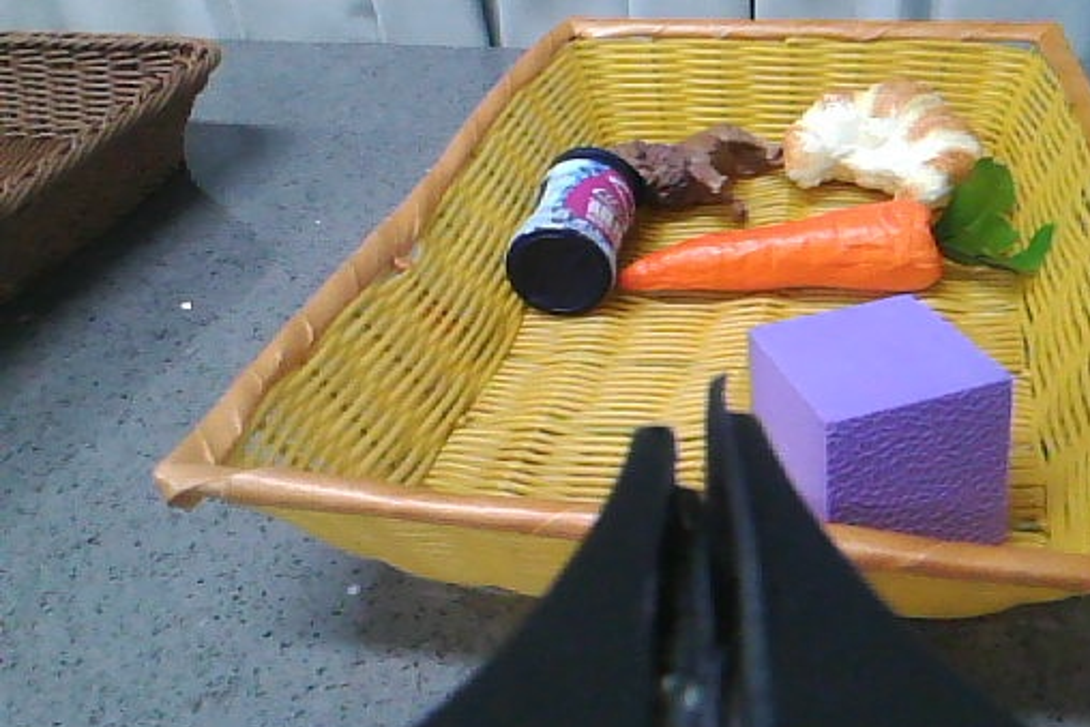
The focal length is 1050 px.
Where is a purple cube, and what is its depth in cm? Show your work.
Location: (885, 417)
Edge pixels: (753, 412), (1011, 421)
Apparent span = √((1011 - 753)² + (421 - 412)²) = 258 px
Real span ≈ 7.9 cm
Depth = focal length · real span / apparent span = 1050 · 7.9 / 258 = 32.2 cm
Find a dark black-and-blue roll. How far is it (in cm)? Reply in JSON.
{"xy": [578, 232], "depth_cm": 44.0}
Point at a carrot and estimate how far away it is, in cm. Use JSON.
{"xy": [782, 251], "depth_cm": 45.8}
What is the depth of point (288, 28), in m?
0.81
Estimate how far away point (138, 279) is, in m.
0.52
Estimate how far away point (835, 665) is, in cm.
7.0
